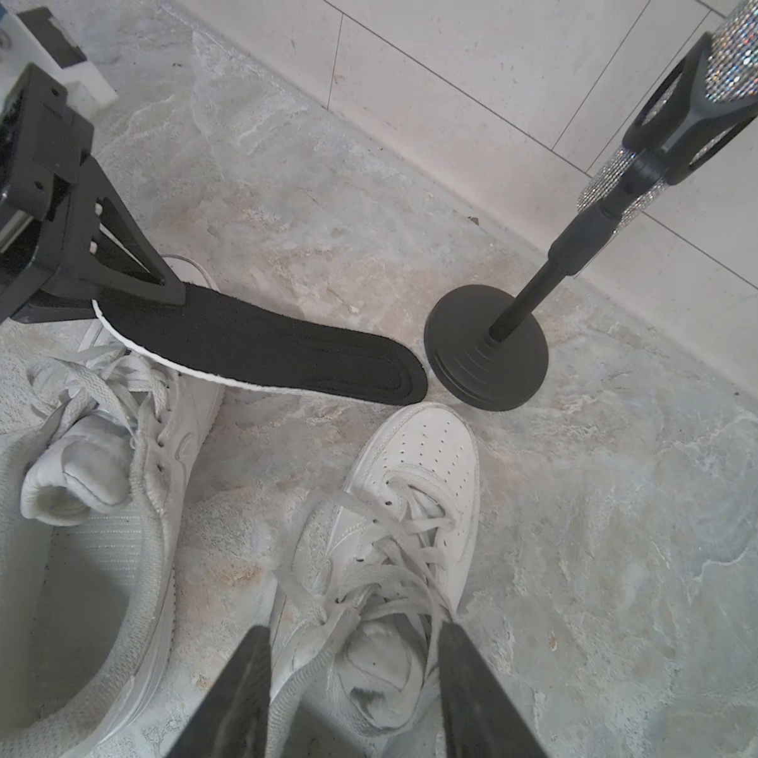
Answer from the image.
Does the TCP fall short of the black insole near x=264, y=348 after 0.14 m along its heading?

yes

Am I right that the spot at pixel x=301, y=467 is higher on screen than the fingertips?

Yes.

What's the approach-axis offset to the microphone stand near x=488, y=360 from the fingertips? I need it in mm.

Close to 289 mm.

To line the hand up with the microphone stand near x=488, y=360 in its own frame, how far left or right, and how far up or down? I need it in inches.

Go 4.6 in right and 1.9 in down.

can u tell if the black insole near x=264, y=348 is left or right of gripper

The answer is left.

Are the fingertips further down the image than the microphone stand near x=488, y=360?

Yes.

